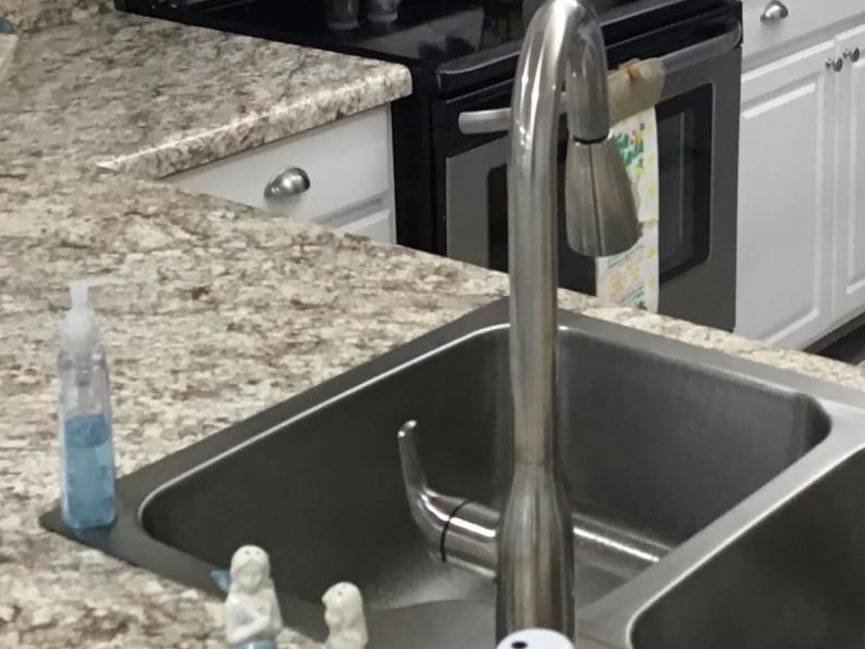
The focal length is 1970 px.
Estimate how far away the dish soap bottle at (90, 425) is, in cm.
147.1
